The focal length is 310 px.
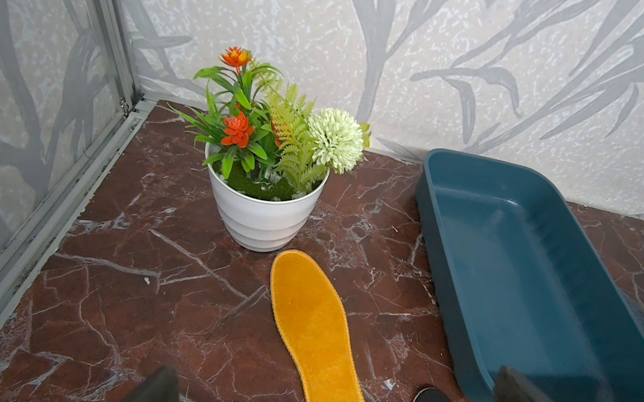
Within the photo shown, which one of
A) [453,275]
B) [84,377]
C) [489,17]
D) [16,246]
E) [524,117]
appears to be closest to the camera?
[84,377]

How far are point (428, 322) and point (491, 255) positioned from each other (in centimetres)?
16.3

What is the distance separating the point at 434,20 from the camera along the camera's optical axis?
0.45 meters

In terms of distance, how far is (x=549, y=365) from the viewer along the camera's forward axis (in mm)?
377

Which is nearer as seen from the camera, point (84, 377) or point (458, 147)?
point (84, 377)

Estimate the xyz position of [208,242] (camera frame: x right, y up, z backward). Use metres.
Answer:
(-0.135, -0.047, -0.387)

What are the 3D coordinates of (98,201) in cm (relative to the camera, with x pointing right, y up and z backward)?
(-26.3, -0.1, -38.9)

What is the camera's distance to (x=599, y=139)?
55.3 centimetres

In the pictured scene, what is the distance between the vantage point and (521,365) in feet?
1.21

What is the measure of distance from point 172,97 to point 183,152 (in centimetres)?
14.6

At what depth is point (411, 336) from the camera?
0.37 meters

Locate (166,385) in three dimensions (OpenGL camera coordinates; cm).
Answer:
(-4.4, -4.9, -9.1)

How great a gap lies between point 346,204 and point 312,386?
238mm

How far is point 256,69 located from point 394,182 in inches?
12.18

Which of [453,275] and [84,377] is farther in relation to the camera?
[453,275]

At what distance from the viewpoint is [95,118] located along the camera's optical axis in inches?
19.63

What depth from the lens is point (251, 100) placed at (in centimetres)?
30.7

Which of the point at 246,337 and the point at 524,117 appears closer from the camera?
the point at 246,337

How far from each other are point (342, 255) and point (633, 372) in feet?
1.22

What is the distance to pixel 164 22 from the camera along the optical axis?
0.48 metres

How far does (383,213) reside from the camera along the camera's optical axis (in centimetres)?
47.7

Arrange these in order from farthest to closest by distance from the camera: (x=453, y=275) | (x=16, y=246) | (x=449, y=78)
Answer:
(x=449, y=78) → (x=16, y=246) → (x=453, y=275)

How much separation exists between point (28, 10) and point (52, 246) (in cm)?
24.0
